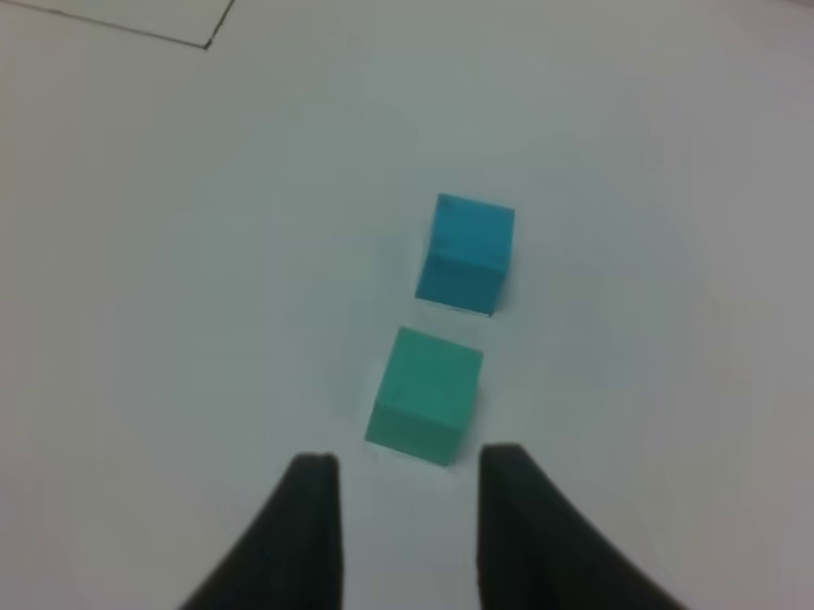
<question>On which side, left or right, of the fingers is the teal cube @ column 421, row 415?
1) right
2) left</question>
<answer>1) right</answer>
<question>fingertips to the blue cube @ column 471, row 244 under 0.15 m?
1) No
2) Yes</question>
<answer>1) No</answer>
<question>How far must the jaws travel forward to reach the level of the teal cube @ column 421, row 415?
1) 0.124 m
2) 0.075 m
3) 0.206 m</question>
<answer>3) 0.206 m</answer>
